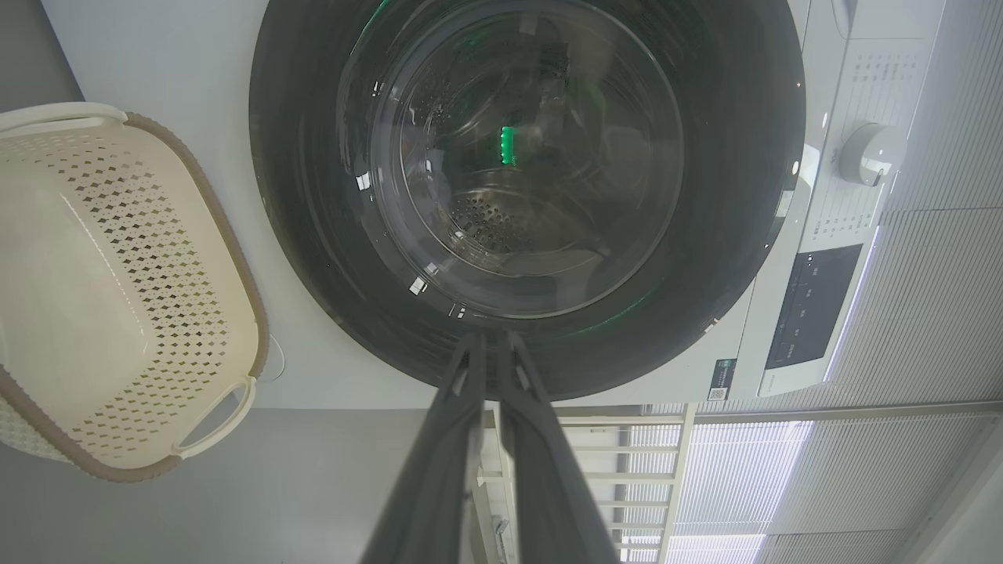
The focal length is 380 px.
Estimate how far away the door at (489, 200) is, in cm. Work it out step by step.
Actual size ≈ 50.7 cm
Endpoints: (263, 200), (779, 200)
Size in pixels = 779 - 263 = 516 px
Depth = focal length * actual size / size in pixels = 380 * 50.7 / 516 = 37.3 cm
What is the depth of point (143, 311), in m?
0.442
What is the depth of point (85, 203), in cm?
38.9
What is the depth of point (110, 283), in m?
0.415
